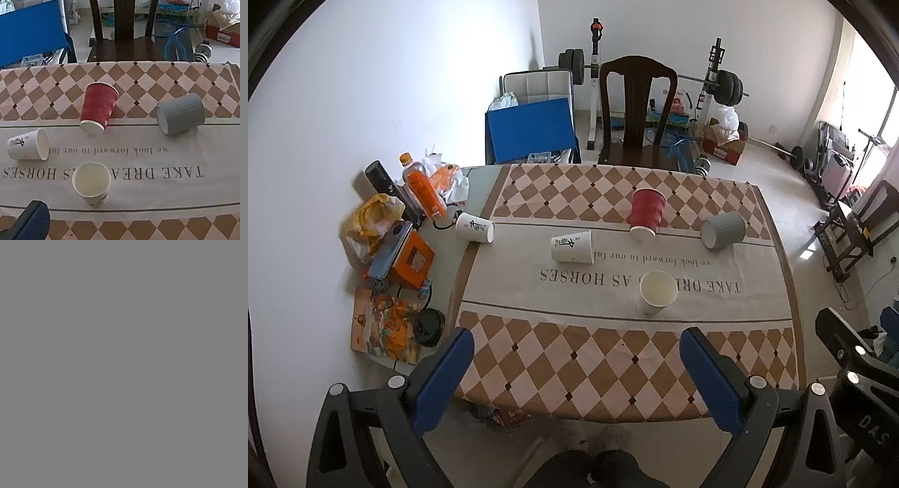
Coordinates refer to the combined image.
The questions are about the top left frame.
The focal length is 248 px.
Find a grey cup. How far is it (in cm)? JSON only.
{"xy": [180, 114], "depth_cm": 58.5}
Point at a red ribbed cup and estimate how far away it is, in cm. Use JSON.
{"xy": [97, 109], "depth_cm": 58.5}
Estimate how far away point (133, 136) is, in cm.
62.8
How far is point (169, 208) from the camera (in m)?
0.523
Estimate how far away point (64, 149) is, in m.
0.590
